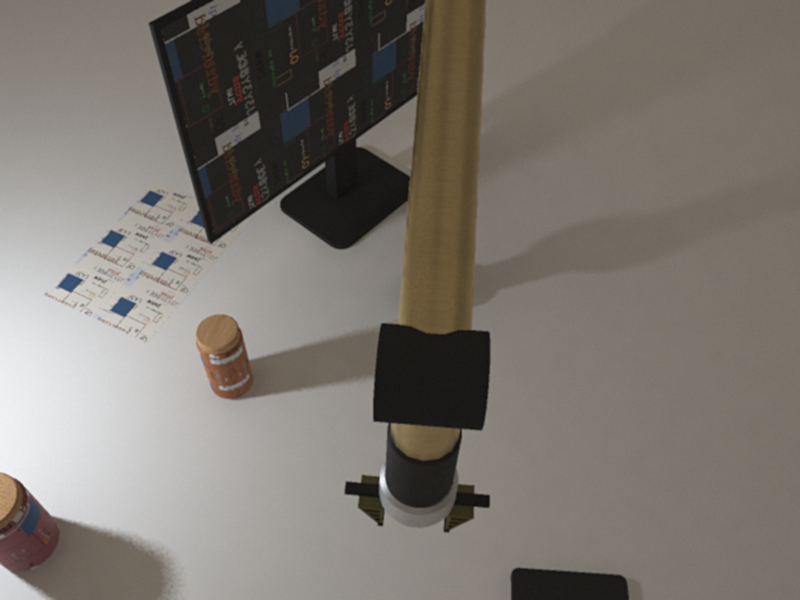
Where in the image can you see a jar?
(224,356)

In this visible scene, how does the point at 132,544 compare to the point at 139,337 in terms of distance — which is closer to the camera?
the point at 132,544

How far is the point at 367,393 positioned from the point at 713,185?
31.03 inches

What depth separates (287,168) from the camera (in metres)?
1.212

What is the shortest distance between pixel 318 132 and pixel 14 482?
0.661m

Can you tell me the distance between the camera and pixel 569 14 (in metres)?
1.784

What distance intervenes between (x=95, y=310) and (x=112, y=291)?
4.4 cm

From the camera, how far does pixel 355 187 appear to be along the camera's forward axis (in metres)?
1.418

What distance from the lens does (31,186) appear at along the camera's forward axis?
141.8 cm

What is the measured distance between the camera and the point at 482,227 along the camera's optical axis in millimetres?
1377

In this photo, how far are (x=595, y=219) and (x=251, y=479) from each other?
2.485 ft

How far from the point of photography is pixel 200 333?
3.480ft

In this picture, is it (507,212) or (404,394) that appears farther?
(507,212)

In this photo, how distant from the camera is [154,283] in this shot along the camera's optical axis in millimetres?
1286

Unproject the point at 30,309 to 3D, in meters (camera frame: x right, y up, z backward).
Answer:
(-0.601, -0.015, -1.250)

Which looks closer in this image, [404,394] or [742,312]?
[404,394]

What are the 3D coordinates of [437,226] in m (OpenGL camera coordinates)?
(0.025, 0.050, -0.520)

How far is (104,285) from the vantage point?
128.2 centimetres
